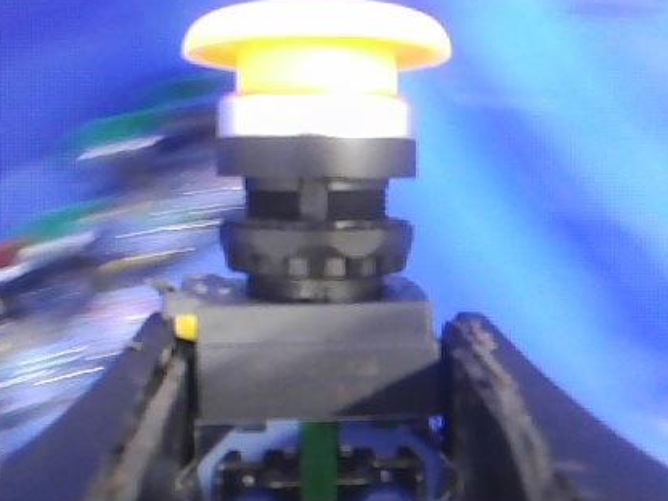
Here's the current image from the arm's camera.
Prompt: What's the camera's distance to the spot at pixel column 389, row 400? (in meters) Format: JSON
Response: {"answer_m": 0.102}

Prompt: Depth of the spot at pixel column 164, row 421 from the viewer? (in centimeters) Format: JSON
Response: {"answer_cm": 8.9}

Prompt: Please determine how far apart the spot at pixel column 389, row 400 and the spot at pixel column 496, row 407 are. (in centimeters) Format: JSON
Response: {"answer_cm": 1.7}

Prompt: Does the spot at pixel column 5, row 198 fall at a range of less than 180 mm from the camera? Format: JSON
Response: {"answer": false}

